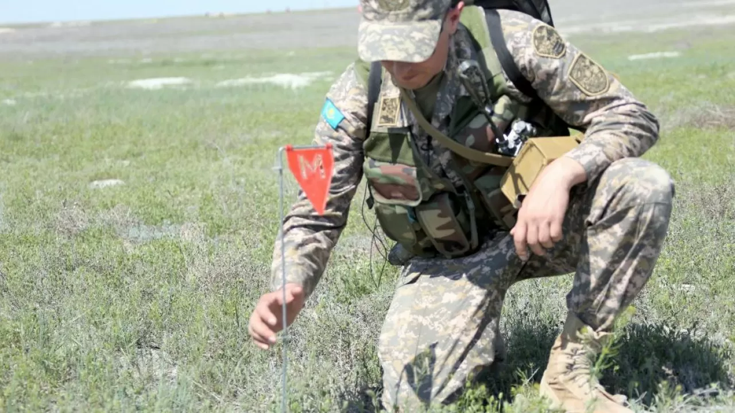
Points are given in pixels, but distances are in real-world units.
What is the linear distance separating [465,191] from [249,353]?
1053mm

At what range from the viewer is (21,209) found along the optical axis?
641 centimetres

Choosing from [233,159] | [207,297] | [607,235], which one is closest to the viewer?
[607,235]

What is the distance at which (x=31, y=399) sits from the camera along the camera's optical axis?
280 cm

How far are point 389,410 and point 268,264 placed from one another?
6.41 feet

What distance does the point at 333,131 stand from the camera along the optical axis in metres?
3.16

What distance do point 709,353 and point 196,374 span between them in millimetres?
1847

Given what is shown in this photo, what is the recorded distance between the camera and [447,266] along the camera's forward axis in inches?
131

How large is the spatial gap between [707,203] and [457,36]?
2894 millimetres

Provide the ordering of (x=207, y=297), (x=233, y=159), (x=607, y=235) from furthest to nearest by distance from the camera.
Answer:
1. (x=233, y=159)
2. (x=207, y=297)
3. (x=607, y=235)

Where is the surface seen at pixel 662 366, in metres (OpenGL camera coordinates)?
(1.04, -0.56, -3.09)

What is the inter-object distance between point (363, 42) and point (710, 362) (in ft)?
5.47

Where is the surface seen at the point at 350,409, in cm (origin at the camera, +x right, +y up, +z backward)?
(-6, -72, -310)

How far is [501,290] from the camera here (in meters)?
3.22

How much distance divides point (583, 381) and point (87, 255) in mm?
3097

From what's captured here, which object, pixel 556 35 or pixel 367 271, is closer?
pixel 556 35

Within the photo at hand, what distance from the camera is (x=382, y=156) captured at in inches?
124

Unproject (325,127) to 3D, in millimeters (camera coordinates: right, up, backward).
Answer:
(-153, 287, -3182)

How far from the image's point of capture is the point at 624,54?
84.1 feet

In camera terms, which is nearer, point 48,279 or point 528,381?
point 528,381

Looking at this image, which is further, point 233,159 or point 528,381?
point 233,159

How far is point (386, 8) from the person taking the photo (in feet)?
9.32

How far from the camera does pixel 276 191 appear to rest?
22.7 feet
